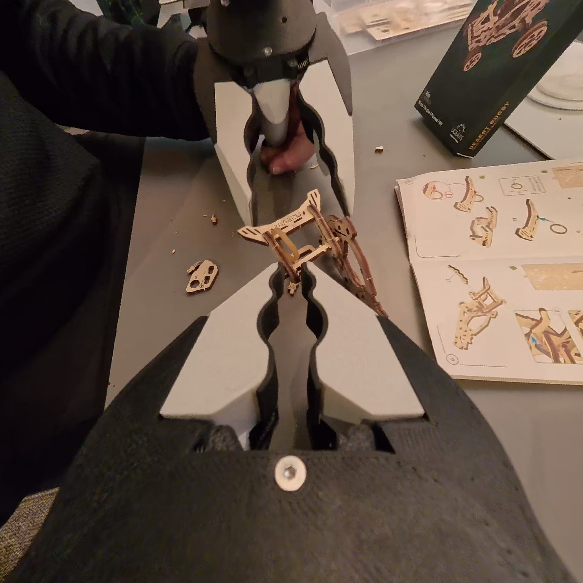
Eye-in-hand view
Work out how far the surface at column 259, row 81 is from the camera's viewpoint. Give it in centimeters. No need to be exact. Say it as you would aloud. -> Nineteen centimetres
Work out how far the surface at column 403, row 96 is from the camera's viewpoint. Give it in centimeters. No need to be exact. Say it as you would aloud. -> Thirty-two centimetres
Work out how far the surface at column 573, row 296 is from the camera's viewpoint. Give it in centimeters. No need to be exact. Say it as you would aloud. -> Sixteen centimetres
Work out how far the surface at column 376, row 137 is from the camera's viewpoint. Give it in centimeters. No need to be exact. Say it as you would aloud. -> Twenty-nine centimetres
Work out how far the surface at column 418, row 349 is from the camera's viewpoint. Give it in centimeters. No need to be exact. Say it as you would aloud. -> Eight centimetres
